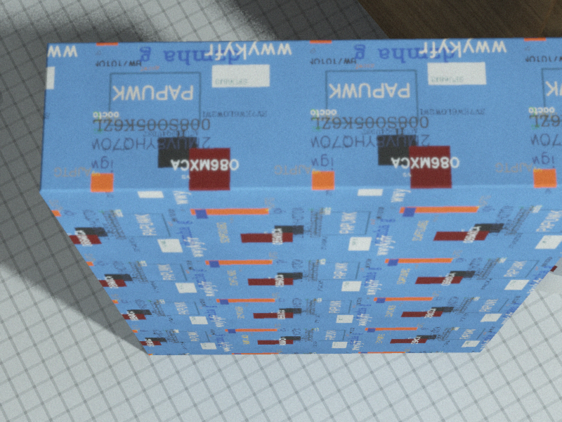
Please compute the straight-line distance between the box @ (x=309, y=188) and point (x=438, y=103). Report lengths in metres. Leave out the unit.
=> 0.05
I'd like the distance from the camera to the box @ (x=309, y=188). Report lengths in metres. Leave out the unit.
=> 0.39
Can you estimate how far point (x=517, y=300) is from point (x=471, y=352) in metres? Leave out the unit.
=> 0.13
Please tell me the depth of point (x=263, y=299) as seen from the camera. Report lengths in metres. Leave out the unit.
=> 0.54
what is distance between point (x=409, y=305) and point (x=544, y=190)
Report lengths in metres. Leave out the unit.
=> 0.18
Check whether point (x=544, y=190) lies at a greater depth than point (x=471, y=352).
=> nope
